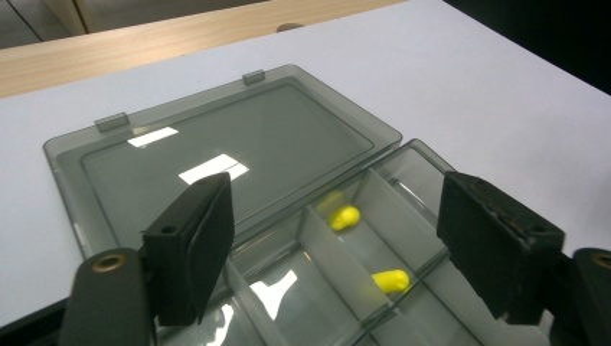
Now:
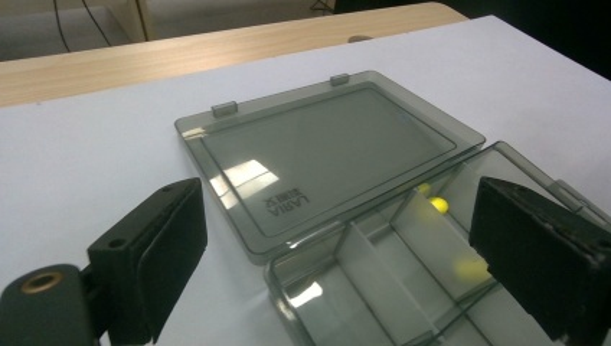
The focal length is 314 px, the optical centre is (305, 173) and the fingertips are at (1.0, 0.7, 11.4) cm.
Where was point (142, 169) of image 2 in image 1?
out of view
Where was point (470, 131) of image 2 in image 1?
[388, 129]
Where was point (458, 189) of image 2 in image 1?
[372, 194]
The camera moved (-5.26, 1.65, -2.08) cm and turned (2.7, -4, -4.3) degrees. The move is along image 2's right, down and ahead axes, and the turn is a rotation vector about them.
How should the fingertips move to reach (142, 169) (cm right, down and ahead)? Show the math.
Same point in image 1: out of view, so can't triangulate
Depth ≈ 21.2 cm
Right of the camera = (x - centre x) · depth / focal length = (142 - 305) · 21.2 / 314 = -11.0 cm
Down from the camera = (y - centre y) · depth / focal length = (169 - 173) · 21.2 / 314 = -0.3 cm
Offset = (right, down, depth) - fingertips = (-11.0, -0.3, 21.2) - (1.0, 0.7, 11.4) = (-12.0, -1.0, 9.8) cm
If I closed now, would that point be between the fingertips? no
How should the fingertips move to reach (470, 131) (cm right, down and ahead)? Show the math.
Same point in image 1: (388, 129)
Lens distortion: small
With the camera's turn undone = (388, 129) rotated by (-2.7, 4, 4.3) degrees = (414, 150)
Disparity in x = 414 - 470 = -56 px
Pixels from centre = 414 - 305 = 109 px
Depth = (focal length · move right - pixels from centre · move ahead) / disparity = (314 · (-5.26) - 109 · (-2.08)) / (-56) = (-1651.64 - (-226.72)) / (-56) = -1424.92 / (-56) = 25.4 cm
Right of the camera = (x - centre x) · depth / focal length = (470 - 305) · 25.4 / 314 = 13.3 cm
Down from the camera = (y - centre y) · depth / focal length = (131 - 173) · 25.4 / 314 = -3.4 cm
Offset = (right, down, depth) - fingertips = (13.3, -3.4, 25.4) - (1.0, 0.7, 11.4) = (12.3, -4.1, 14.0) cm
If I closed now, would that point be between the fingertips? no
